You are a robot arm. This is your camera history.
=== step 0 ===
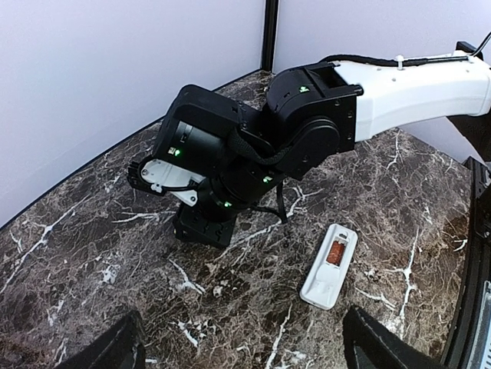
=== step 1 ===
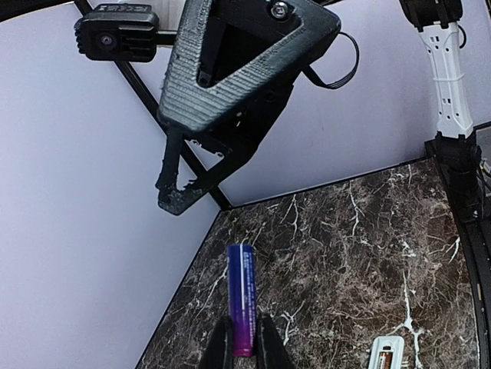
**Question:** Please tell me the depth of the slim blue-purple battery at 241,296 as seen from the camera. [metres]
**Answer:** Around 0.087 meters.

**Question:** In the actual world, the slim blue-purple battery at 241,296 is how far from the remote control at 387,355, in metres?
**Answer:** About 0.354 meters.

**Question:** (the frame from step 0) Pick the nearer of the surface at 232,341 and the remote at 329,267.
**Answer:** Looks like the surface at 232,341.

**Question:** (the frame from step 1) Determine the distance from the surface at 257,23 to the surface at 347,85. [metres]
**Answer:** approx 0.605 meters

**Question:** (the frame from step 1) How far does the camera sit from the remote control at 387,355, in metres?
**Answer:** 0.282 meters or so.

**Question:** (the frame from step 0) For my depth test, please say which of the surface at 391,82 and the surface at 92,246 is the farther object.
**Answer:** The surface at 92,246, by depth.

